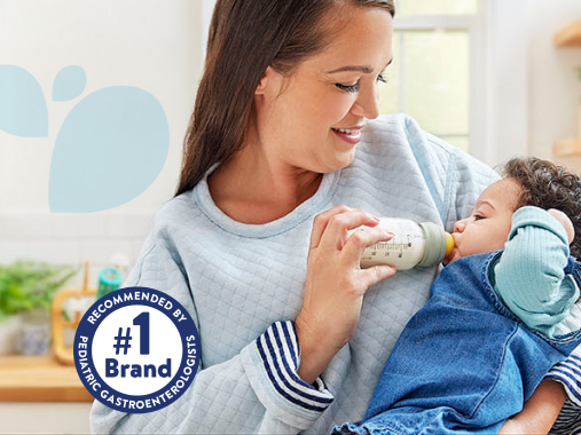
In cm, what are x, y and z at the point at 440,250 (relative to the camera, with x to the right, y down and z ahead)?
(16, 4, 83)

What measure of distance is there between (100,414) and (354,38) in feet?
1.60

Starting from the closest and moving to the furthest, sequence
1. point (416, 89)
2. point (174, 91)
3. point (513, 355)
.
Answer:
point (513, 355) → point (174, 91) → point (416, 89)

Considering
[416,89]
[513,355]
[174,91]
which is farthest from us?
[416,89]

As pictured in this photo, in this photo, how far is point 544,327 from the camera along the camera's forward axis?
0.77 metres

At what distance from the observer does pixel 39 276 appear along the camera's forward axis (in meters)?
1.86

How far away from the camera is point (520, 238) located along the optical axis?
725 mm

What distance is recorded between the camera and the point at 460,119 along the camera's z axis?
5.11 ft

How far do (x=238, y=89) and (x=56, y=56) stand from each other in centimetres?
22

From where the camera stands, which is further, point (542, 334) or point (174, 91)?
point (174, 91)

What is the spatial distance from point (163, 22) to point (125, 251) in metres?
0.82

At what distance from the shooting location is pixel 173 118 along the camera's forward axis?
1.04 metres

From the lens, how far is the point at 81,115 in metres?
0.91

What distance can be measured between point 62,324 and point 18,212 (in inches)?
23.7

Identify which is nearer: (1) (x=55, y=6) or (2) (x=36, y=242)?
(1) (x=55, y=6)

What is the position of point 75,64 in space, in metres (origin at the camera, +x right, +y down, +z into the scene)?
(-0.25, -0.18, 0.90)

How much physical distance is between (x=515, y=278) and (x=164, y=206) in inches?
17.2

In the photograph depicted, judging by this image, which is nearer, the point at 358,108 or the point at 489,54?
the point at 358,108

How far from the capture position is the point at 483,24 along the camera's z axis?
1766 millimetres

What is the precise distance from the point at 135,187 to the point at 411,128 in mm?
342

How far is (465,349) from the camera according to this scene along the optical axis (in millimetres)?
785

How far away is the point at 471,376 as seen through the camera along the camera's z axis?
0.76 metres

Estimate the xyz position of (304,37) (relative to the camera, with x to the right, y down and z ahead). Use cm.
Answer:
(1, -19, 80)
